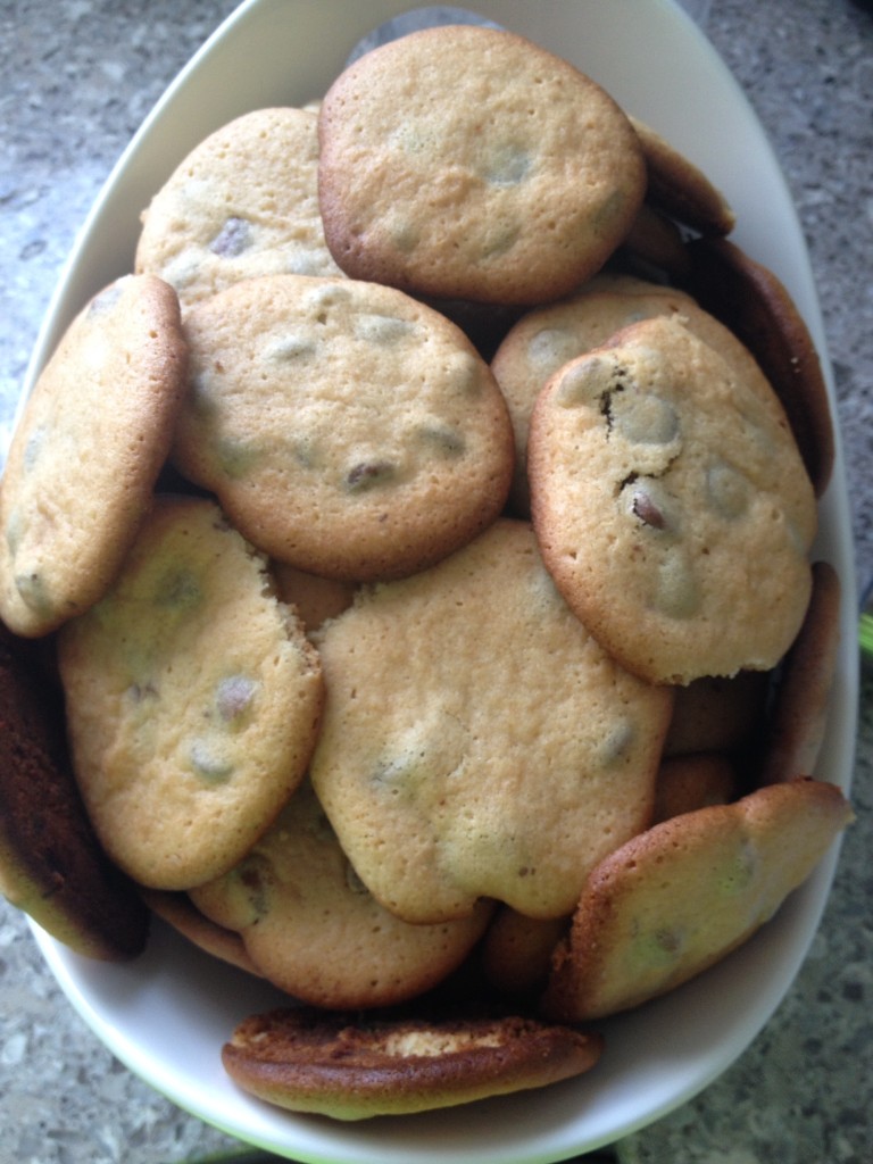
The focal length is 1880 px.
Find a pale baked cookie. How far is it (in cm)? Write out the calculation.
Pixel: (482, 737)
Edge pixels: (450, 559), (521, 912)
Size in pixels = √((521 - 450)² + (912 - 559)²) = 360 px
True size ≈ 7.2 cm
Depth = focal length · true size / size in pixels = 1880 · 7.2 / 360 = 37.6 cm
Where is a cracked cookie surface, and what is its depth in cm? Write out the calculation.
Pixel: (672, 506)
Edge pixels: (613, 339), (731, 674)
Size in pixels = √((731 - 613)² + (674 - 339)²) = 355 px
True size ≈ 7.3 cm
Depth = focal length · true size / size in pixels = 1880 · 7.3 / 355 = 38.7 cm
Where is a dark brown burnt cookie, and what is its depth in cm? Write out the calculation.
Pixel: (770, 341)
Edge pixels: (709, 239), (830, 476)
Size in pixels = √((830 - 709)² + (476 - 239)²) = 266 px
True size ≈ 5.9 cm
Depth = focal length · true size / size in pixels = 1880 · 5.9 / 266 = 41.7 cm
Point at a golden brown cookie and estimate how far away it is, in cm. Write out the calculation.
Pixel: (188, 699)
Edge pixels: (181, 888), (198, 500)
Size in pixels = √((198 - 181)² + (888 - 500)²) = 388 px
True size ≈ 8.0 cm
Depth = focal length · true size / size in pixels = 1880 · 8.0 / 388 = 38.8 cm
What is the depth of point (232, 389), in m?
0.385
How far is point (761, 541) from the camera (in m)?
0.391
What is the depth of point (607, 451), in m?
0.381
